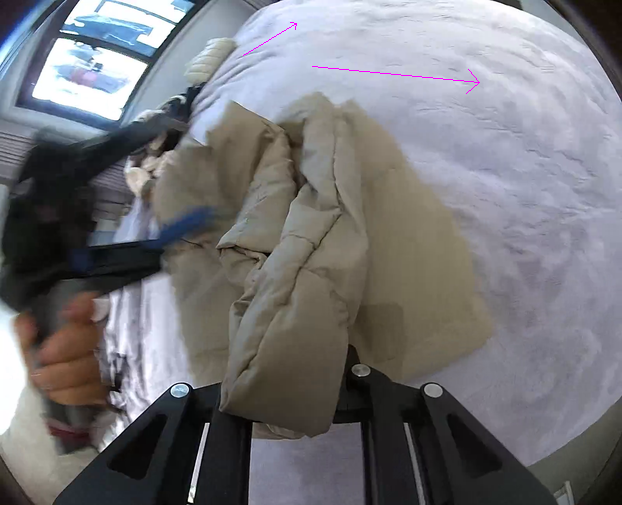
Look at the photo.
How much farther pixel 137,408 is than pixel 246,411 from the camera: 58 cm.
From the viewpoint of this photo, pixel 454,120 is 17 cm away.
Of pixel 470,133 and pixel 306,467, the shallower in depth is pixel 470,133.
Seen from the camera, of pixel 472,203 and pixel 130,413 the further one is pixel 130,413.
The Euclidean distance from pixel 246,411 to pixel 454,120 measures 27 cm.
